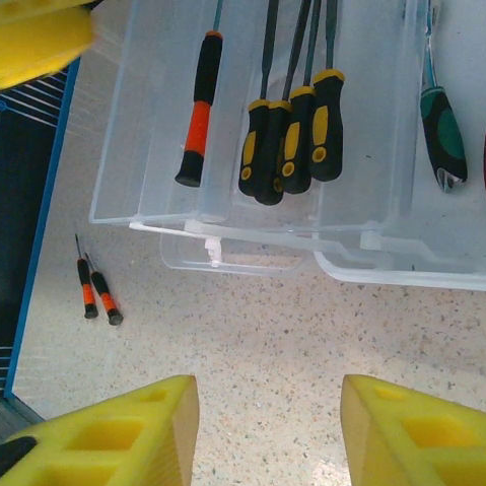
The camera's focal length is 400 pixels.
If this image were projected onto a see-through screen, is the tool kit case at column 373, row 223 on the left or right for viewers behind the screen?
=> left
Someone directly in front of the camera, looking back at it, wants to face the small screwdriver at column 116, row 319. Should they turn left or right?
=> right
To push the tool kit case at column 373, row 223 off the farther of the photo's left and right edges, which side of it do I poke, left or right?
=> right
